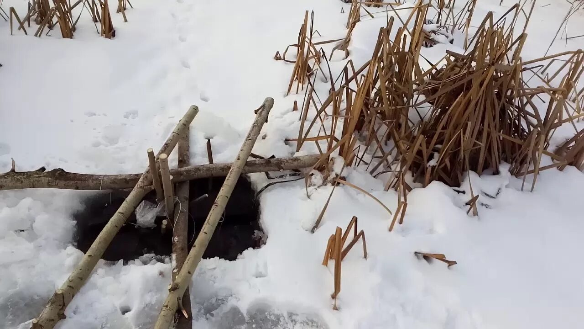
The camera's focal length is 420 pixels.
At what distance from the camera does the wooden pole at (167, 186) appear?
The wooden pole at (167, 186) sits about 1.96 m away.
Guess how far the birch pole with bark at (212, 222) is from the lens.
Roughly 1.94 m from the viewpoint.
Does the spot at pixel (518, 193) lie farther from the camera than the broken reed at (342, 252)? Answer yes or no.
Yes.
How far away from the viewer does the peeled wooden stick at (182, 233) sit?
Somewhere near 2.02 m.
